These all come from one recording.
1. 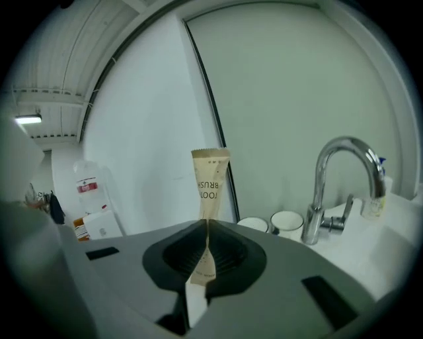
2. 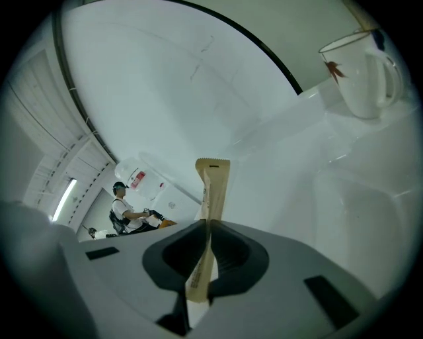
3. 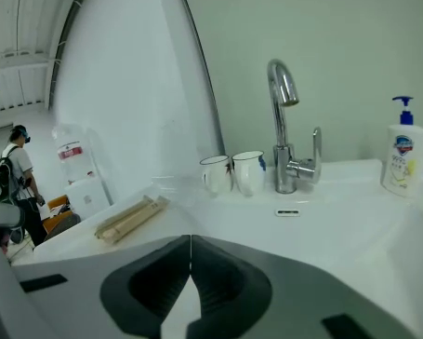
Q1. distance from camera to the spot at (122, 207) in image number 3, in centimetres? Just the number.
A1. 40.5

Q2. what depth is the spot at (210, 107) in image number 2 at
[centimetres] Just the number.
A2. 23.4

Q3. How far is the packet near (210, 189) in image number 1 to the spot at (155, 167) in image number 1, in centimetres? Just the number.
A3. 33.9

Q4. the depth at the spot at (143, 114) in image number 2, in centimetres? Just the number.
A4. 36.0

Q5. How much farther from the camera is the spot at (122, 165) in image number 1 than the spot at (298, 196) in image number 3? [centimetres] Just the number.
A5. 18.1

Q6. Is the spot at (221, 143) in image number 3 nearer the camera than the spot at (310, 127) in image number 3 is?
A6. No.

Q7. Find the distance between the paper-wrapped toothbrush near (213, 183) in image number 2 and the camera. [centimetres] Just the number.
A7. 11.4

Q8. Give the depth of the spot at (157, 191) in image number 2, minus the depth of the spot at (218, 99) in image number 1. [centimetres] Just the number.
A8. 45.9

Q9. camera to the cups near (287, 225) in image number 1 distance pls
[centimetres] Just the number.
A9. 16.4

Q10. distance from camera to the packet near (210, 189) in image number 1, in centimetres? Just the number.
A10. 11.6

